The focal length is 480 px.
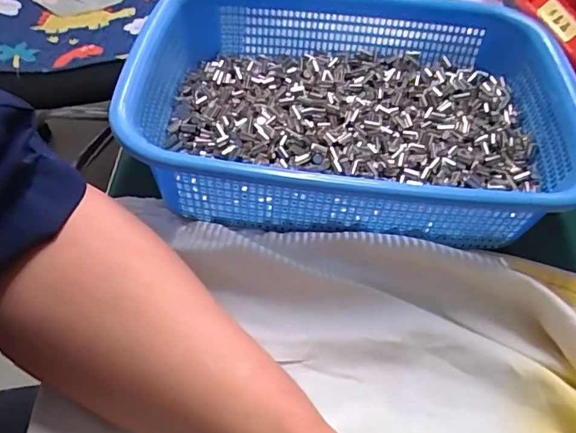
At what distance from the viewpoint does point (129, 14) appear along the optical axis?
105.6 cm

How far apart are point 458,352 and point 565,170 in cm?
13.2

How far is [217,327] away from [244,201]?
0.306 ft

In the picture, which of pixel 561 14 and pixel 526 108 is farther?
pixel 561 14

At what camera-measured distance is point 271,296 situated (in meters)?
0.28

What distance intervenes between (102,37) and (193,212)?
2.906ft

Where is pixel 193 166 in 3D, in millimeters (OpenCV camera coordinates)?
(-48, -25, 249)

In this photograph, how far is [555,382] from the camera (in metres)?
0.25

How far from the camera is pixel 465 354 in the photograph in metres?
0.26

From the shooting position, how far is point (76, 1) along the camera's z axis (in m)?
1.09

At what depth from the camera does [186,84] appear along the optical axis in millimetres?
368

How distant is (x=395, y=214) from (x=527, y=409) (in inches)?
4.94

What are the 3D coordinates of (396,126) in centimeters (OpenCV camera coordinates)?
(7.6, -6.3, 34.6)

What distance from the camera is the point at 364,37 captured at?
1.314ft

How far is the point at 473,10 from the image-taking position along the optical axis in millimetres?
381

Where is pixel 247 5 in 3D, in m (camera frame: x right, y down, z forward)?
(-0.031, -0.160, 0.381)

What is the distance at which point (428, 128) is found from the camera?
1.146 feet

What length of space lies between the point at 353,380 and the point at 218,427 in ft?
0.32

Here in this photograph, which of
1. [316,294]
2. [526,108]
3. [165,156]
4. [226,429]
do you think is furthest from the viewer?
[526,108]

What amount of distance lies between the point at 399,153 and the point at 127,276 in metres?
0.20

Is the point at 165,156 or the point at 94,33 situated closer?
the point at 165,156

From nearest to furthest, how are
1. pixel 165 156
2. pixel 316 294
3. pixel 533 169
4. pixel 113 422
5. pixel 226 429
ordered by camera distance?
1. pixel 226 429
2. pixel 113 422
3. pixel 165 156
4. pixel 316 294
5. pixel 533 169

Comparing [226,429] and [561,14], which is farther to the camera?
[561,14]
